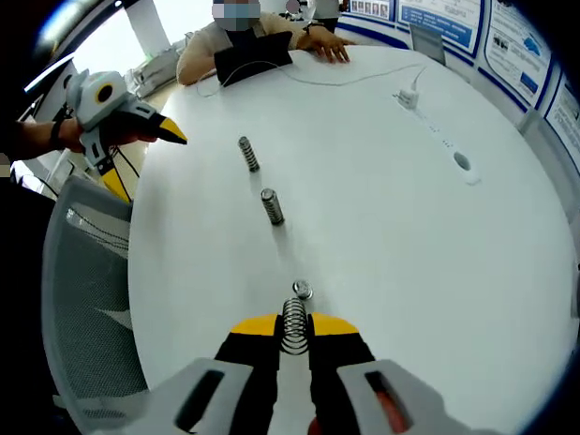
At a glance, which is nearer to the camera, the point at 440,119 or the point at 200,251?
the point at 200,251

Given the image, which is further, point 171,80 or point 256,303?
point 171,80

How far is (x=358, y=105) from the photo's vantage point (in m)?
0.32

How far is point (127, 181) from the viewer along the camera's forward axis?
1510mm

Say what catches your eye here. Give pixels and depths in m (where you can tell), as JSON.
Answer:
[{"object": "small coiled steel spring", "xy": [291, 323]}, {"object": "fitted spring", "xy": [271, 208], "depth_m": 0.197}]

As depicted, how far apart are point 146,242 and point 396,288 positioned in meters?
0.34

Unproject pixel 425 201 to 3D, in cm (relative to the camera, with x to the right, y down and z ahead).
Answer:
(18.0, -2.3, 21.6)

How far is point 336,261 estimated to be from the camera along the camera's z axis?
0.20m

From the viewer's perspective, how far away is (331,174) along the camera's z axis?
9.93 inches

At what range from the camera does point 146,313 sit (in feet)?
0.64

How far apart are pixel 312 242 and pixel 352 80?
42.1cm

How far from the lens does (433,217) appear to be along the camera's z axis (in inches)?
8.08

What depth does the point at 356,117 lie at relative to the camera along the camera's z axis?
30.5 cm

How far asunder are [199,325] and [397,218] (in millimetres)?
266

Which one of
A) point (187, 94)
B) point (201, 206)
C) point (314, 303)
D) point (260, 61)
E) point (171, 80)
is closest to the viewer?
point (314, 303)

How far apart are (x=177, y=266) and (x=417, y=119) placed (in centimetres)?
47.7

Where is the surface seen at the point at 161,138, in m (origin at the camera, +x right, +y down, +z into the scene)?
(-0.172, -0.107, 0.208)

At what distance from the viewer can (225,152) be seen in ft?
0.99
